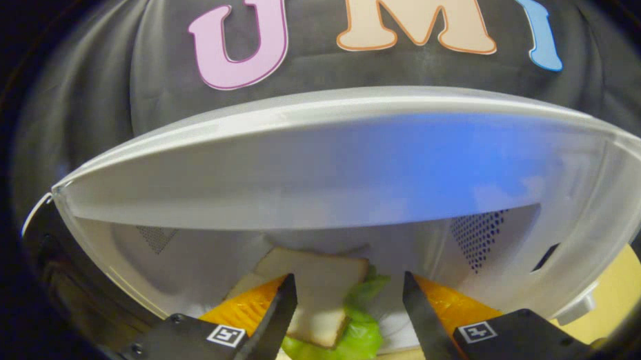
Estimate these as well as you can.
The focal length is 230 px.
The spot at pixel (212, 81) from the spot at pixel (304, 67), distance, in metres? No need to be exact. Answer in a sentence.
The Euclidean distance from the spot at pixel (212, 81) to the spot at pixel (304, 67) measures 0.23 metres.

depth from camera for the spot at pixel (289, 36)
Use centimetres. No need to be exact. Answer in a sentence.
The spot at pixel (289, 36) sits 36 centimetres from the camera.

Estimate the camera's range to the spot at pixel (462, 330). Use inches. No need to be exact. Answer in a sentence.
From the lens, the spot at pixel (462, 330) is about 2 inches away.

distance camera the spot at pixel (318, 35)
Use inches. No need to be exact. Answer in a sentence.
From the viewpoint of this photo, the spot at pixel (318, 35) is 14 inches away.

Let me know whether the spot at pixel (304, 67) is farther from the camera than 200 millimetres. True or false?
true

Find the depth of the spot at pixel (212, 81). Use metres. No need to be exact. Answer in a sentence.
From where the picture was taken, the spot at pixel (212, 81) is about 0.43 metres away.

